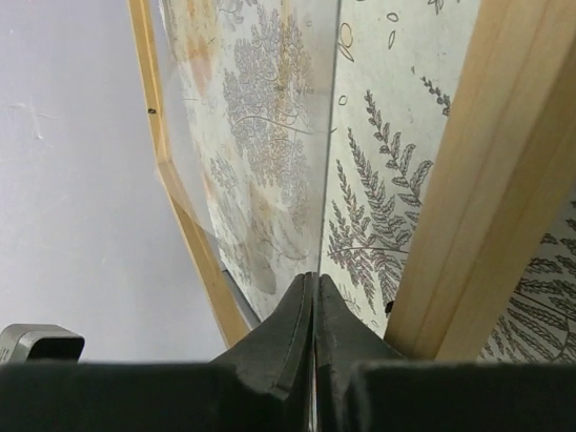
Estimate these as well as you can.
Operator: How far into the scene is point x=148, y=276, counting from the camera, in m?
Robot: The camera is 0.583 m from point x=148, y=276.
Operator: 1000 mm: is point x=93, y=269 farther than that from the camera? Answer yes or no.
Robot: No
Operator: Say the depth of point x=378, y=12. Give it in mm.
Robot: I'd estimate 121 mm.
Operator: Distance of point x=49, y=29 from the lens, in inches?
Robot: I'd estimate 18.3 in.
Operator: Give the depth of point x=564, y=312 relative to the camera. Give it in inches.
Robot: About 3.5 in.
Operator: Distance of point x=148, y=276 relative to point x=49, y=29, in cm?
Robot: I'd say 29.2 cm.
